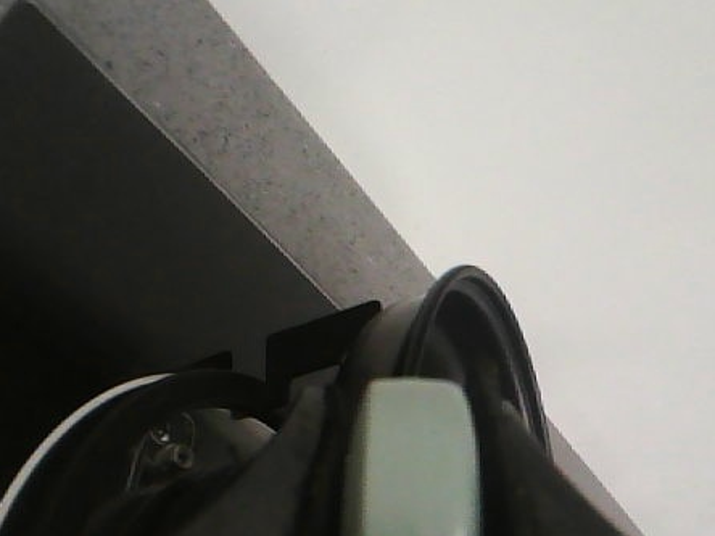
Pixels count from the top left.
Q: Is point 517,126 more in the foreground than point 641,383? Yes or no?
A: Yes
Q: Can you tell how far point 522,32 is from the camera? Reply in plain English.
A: The depth is 38.8 centimetres.
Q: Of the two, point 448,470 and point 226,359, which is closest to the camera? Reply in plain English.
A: Should be point 448,470.
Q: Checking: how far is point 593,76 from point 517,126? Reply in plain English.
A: approx 4.8 centimetres
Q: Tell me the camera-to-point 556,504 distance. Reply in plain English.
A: 8.7 centimetres.
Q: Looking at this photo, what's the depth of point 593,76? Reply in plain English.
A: Approximately 40.1 centimetres.
